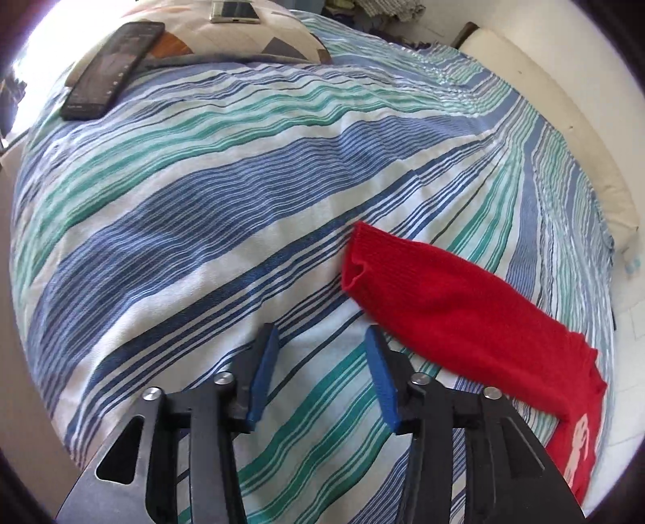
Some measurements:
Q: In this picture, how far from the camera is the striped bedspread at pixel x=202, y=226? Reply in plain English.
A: About 0.116 m from the camera.
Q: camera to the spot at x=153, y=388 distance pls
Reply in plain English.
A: The spot at x=153, y=388 sits about 0.063 m away.
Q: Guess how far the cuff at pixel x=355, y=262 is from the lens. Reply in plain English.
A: 0.136 m from the camera.
